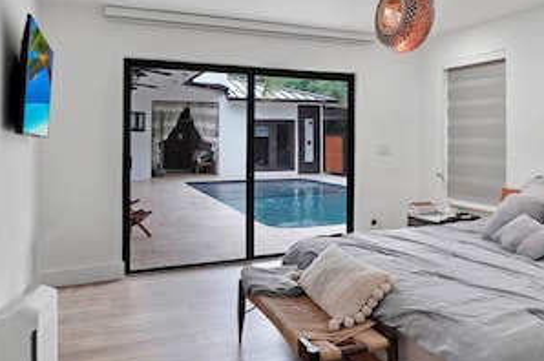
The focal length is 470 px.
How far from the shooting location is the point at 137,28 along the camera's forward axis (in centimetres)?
467

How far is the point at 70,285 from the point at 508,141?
4367 mm

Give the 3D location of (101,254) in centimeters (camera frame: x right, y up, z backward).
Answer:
(-160, -68, -472)

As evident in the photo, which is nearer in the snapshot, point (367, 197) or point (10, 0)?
point (10, 0)

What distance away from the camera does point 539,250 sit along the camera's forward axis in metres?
2.90

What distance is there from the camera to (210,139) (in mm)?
6330

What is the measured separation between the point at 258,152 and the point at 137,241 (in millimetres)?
1717

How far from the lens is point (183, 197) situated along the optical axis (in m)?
6.52

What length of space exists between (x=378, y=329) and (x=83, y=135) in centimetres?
345

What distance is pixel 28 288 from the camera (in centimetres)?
378

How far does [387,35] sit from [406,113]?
3.48 m

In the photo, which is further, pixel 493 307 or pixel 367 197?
pixel 367 197

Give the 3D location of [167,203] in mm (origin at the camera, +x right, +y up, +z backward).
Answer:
(-1310, -266, -6217)

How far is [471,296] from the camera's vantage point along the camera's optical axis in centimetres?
223

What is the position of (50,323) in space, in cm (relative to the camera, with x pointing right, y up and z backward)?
(-113, -73, -262)

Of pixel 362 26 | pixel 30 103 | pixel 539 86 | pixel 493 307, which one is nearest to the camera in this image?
pixel 493 307

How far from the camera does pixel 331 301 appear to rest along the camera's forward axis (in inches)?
99.1

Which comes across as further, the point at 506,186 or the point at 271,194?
the point at 271,194

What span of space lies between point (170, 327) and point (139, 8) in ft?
9.54

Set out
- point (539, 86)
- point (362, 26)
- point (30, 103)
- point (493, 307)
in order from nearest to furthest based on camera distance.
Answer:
point (493, 307)
point (30, 103)
point (539, 86)
point (362, 26)

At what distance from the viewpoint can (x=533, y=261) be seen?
9.46 feet

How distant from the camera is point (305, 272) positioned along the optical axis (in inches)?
112

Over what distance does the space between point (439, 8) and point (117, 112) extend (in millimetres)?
3269
